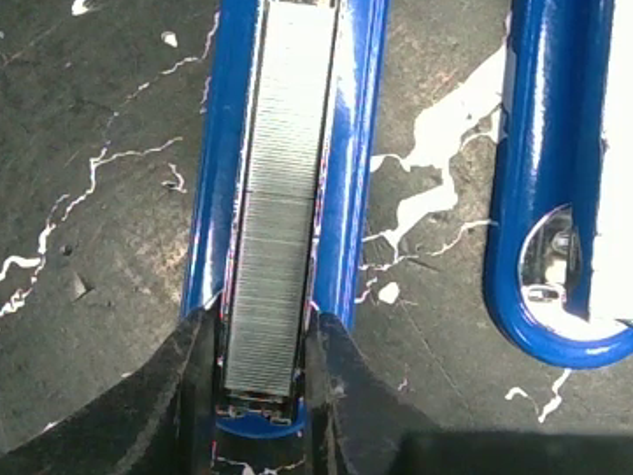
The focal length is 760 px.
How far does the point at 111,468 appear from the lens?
72mm

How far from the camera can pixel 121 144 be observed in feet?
0.541

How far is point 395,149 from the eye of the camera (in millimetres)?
163

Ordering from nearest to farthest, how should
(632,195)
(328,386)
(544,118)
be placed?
(328,386) < (632,195) < (544,118)

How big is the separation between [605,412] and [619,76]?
76 mm

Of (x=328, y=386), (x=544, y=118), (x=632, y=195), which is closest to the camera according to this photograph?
(x=328, y=386)

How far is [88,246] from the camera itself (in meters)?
0.167

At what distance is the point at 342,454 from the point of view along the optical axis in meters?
0.077

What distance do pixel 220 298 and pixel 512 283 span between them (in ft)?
0.197

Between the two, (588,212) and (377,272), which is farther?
(377,272)

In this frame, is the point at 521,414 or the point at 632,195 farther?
the point at 521,414

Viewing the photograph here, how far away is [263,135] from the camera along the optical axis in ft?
0.436

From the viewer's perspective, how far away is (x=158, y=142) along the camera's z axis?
0.540 ft

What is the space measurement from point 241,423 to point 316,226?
0.133 feet

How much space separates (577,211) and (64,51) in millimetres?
111

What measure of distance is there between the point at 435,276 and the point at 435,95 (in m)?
0.038

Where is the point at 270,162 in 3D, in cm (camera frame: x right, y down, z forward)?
(-0.8, -1.3, 13.3)

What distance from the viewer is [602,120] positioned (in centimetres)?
13.0

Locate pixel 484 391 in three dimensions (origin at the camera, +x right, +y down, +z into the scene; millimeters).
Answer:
(37, 34, 166)

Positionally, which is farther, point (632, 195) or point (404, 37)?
point (404, 37)

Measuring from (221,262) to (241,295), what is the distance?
0.058ft

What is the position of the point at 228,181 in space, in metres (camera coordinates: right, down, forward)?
(-0.017, -0.011, 0.150)

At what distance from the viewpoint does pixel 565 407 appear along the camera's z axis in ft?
0.545
